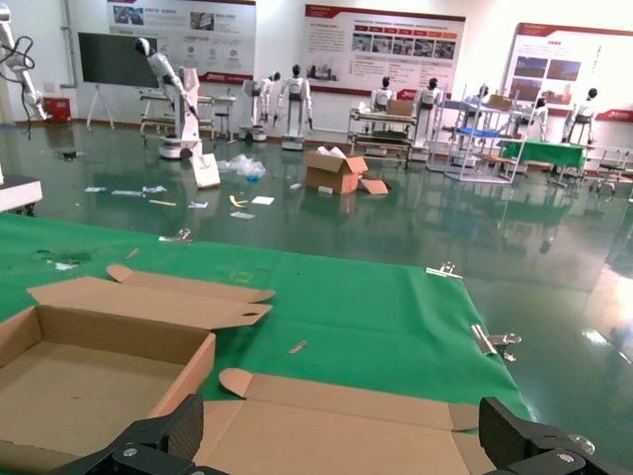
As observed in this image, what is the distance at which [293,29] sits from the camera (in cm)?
638.1

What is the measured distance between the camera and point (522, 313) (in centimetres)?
237.8

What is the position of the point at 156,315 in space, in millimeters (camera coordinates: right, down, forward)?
(-212, 98, 507)

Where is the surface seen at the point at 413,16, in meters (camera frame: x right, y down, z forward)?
(1.514, -3.554, 6.100)

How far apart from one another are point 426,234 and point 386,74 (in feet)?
12.844

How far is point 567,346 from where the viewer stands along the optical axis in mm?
2070

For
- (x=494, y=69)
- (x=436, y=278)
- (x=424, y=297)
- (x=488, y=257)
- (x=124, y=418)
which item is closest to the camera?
(x=124, y=418)

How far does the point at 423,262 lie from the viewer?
2.962 metres

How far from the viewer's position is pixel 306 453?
379 millimetres

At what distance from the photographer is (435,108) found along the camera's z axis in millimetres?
6280

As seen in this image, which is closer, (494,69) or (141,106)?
(494,69)

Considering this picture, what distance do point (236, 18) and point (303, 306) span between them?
7.091 meters

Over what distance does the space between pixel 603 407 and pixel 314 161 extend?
339.5cm

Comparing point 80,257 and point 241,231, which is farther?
point 241,231

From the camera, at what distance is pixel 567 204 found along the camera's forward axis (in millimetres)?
5031

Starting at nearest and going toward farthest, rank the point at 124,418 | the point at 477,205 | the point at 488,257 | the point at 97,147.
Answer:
the point at 124,418
the point at 488,257
the point at 477,205
the point at 97,147

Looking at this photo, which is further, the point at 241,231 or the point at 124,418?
the point at 241,231

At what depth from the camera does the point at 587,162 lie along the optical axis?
629.7cm

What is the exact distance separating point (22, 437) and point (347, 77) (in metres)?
6.842

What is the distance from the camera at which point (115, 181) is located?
4.204 meters

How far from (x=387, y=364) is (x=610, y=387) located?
72.82 inches

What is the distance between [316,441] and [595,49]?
7.558 m

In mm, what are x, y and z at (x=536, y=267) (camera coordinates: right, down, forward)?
(1722, 217, 3040)
